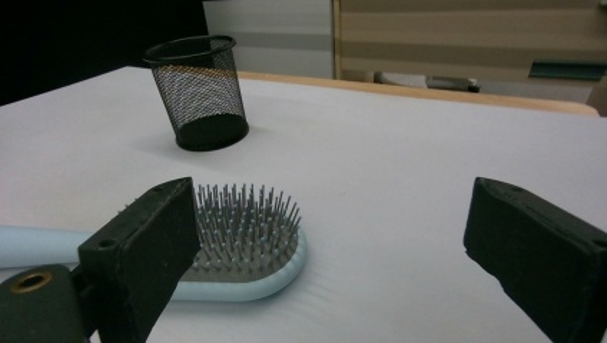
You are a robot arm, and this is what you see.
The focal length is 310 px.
> Tell me how wide the cup is. (in mm)
I'd say 77 mm.
> In the actual world, the cup at column 195, row 93 is how far from the brush at column 245, row 243? (in mm)
Straight line: 175 mm.
> Depth of the brush from the viewer? (in mm)
About 181 mm.
> Whats the length of the cup
(in mm)
Around 128 mm, longest side.
> Tell me how far into the scene the cup sits, measured from the camera. (in mm)
293 mm from the camera.
